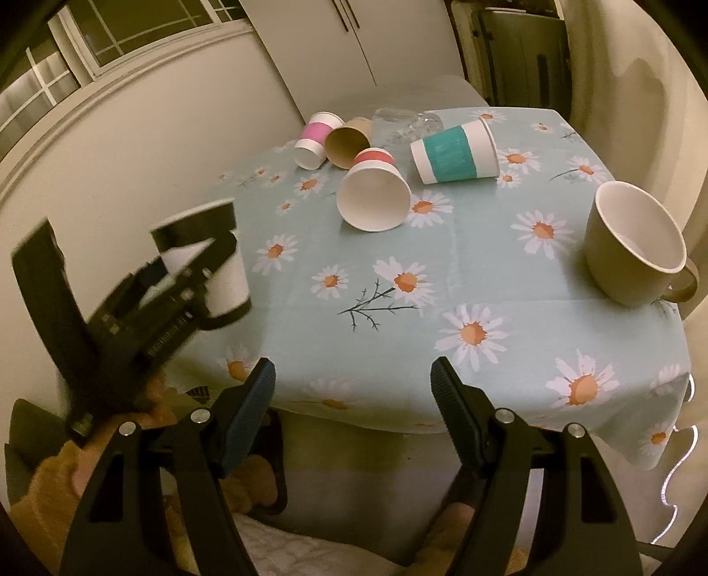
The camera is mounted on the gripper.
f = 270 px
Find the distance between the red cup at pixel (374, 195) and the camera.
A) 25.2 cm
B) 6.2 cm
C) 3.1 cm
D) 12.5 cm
A)

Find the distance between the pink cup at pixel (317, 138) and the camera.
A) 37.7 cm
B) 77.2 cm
A)

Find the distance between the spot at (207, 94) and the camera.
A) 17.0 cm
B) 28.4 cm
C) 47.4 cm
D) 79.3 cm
D)

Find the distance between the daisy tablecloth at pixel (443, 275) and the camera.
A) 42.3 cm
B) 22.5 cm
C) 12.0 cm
B)

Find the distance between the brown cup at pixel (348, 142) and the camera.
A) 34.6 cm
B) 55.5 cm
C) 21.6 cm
A)

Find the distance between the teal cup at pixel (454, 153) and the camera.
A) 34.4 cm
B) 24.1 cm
B)

